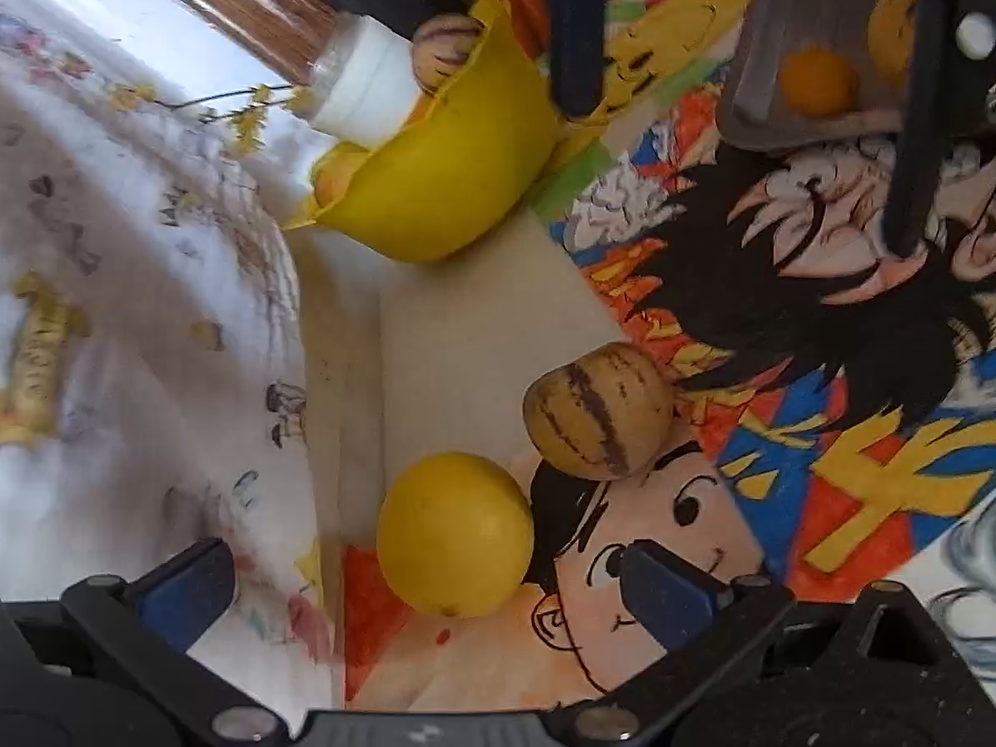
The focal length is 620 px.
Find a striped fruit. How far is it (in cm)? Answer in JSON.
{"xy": [596, 409], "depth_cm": 18.1}
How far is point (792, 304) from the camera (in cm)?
18.4
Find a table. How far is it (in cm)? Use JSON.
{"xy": [469, 334], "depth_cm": 34.7}
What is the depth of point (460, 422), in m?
0.306
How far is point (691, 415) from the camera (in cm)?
19.6
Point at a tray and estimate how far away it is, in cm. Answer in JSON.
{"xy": [827, 15], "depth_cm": 22.9}
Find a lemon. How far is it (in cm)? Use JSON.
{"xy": [456, 536], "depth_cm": 19.6}
